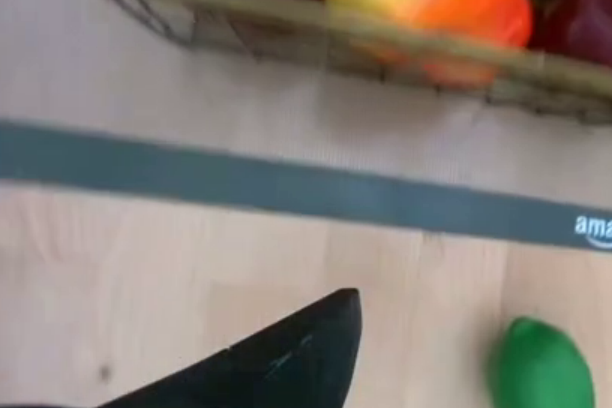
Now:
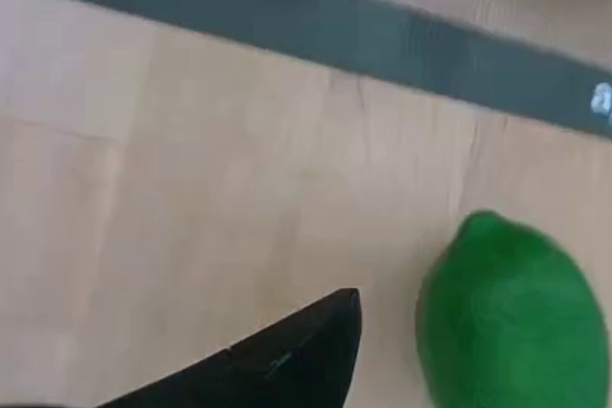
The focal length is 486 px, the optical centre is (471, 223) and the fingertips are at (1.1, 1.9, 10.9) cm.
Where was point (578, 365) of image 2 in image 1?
[577, 400]
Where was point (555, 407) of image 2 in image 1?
out of view
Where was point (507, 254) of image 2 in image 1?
[538, 345]
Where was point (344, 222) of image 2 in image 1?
[439, 322]
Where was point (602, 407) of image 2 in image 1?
out of view
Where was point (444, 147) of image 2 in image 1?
[490, 269]
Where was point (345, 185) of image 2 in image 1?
[437, 300]
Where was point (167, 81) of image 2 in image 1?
[336, 253]
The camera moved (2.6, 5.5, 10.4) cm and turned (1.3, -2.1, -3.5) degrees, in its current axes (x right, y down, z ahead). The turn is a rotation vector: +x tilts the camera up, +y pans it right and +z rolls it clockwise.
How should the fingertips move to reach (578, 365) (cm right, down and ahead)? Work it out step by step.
Same point in image 1: (577, 400)
Lens distortion: small
Without the rotation = (577, 400) rotated by (-1.3, 2.1, 3.5) degrees = (585, 421)
Parallax in y = 421 - 365 = 56 px
Pixels from centre = 421 - 223 = 198 px
Depth = (focal length × move down - pixels from centre × move ahead) / parallax = (486 × 5.5 - 198 × 10.4) / 56 = (2673 - 2059.2) / 56 = 613.8 / 56 = 11.0 cm
Right of the camera = (x - centre x) × depth / focal length = (578 - 471) × 11.0 / 486 = 2.4 cm
Down from the camera = (y - centre y) × depth / focal length = (365 - 223) × 11.0 / 486 = 3.2 cm
Offset = (right, down, depth) - fingertips = (2.4, 3.2, 11.0) - (1.1, 1.9, 10.9) = (1.3, 1.3, 0.1) cm
Between the fingers? maybe
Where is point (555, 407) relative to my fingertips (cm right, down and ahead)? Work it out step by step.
Same point in image 1: out of view, so can't triangulate
Depth by eye ≈ 10.9 cm
Right of the camera = (x - centre x) × depth / focal length = (555 - 471) × 10.9 / 486 = 1.9 cm
Down from the camera = (y - centre y) × depth / focal length = (407 - 223) × 10.9 / 486 = 4.1 cm
Offset = (right, down, depth) - fingertips = (1.9, 4.1, 10.9) - (1.1, 1.9, 10.9) = (0.8, 2.2, 0.0) cm
Between the fingers? no
